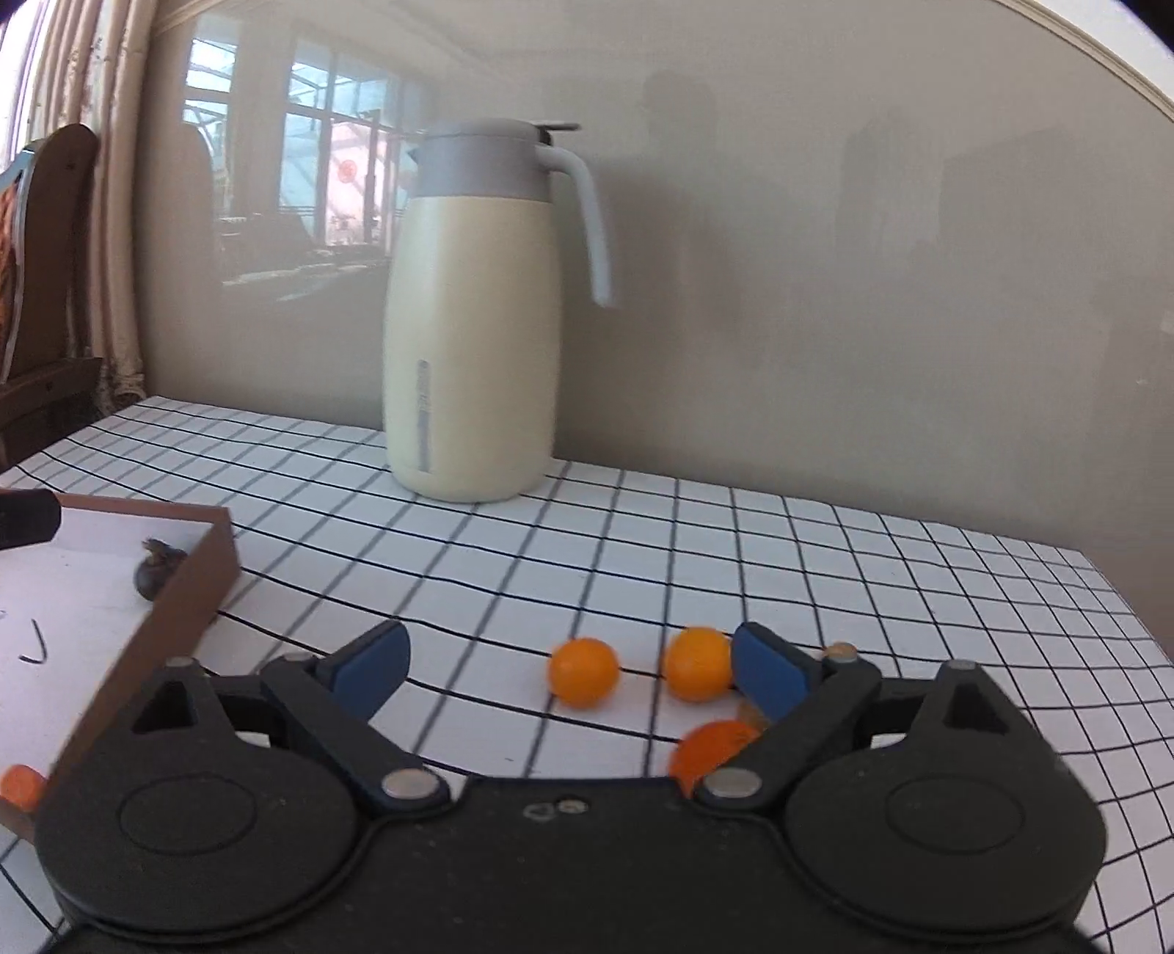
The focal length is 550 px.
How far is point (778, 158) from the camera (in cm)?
36.5
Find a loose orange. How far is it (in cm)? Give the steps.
Position in the image: (584, 672)
Edge pixels: (547, 674), (620, 674)
Apparent span = 620 - 547 = 73 px
Actual span ~ 3.2 cm
Distance = focal length * actual span / apparent span = 550 * 3.2 / 73 = 24.1 cm
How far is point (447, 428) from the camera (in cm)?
36.6
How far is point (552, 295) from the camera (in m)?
0.364
